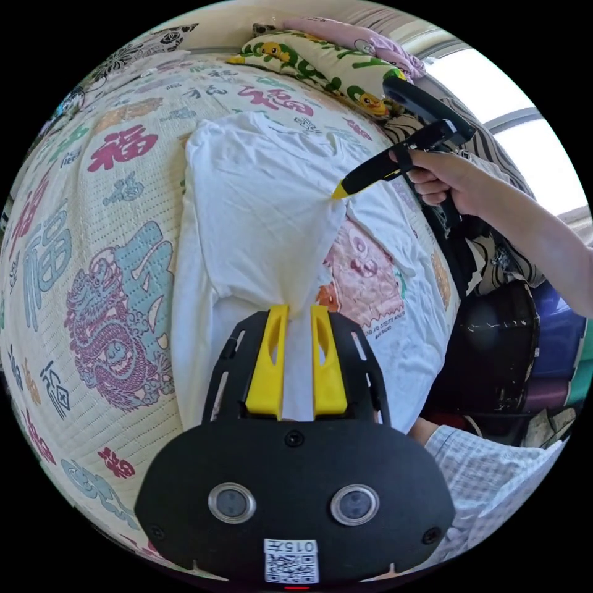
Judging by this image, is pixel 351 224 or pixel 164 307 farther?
pixel 351 224

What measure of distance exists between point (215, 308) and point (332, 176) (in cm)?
32.9

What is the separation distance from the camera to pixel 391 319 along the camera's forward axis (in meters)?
0.302

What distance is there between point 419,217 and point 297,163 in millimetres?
486

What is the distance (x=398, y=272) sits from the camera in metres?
0.333

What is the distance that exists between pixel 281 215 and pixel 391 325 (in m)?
0.272

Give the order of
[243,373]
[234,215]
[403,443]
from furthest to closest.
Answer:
[234,215] > [243,373] > [403,443]

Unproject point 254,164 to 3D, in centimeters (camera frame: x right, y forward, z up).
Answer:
(-7.3, 22.6, 22.9)

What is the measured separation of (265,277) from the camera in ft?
0.690

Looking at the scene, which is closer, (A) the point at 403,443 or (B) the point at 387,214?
(A) the point at 403,443

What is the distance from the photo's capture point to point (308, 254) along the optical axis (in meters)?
0.237

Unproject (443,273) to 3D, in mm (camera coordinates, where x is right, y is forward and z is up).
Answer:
(538, 504, 110)

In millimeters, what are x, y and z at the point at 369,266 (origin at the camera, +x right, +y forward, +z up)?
(126, 291, 65)

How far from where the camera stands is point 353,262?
275 millimetres

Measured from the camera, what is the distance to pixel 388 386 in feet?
0.902

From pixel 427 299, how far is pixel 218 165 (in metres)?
0.539

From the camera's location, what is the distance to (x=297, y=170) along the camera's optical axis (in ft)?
0.848

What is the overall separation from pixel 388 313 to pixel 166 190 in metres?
0.413

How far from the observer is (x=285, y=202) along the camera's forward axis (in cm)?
23.9

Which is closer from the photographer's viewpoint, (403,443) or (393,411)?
(403,443)

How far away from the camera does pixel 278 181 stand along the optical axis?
0.786 ft

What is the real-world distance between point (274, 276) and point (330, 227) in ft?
0.423

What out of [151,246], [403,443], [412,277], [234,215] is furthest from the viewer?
[412,277]
